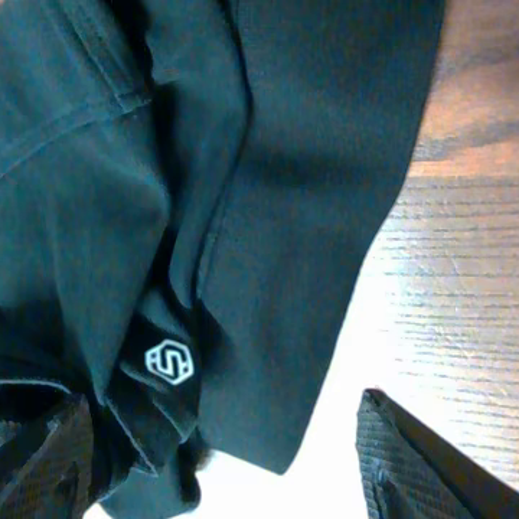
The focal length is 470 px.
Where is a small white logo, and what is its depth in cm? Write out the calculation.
Location: (169, 361)
Opposite edges: (160, 344), (179, 382)
Size in the image = √((179 − 160)² + (382 − 344)²) = 42 px
Real size ≈ 1.7 cm
Distance from the camera = focal length × real size / size in the image = 470 × 1.7 / 42 = 19.0 cm
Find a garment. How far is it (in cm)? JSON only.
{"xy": [85, 180], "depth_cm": 18.5}
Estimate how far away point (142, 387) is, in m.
0.18
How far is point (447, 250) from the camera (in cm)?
16.5
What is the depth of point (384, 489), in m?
0.08
